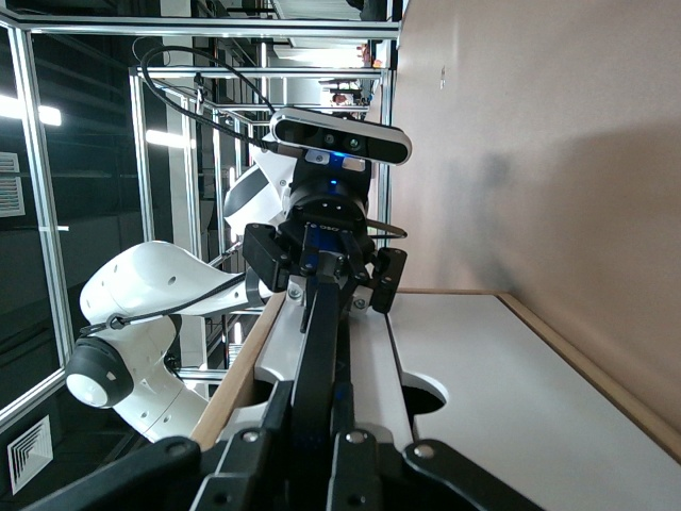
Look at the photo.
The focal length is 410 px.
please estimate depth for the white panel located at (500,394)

~18.8 cm

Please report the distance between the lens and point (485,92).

~43.3 cm

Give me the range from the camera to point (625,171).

~21.4 cm

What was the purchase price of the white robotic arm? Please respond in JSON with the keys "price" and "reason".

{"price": null, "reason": "The purchase price cannot be determined from the photograph."}

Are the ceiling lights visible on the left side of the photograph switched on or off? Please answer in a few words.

They are switched on.

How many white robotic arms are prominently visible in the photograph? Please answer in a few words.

One robotic arm.

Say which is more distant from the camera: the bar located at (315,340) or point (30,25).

point (30,25)

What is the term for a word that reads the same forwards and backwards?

Such a word is called a palindrome.

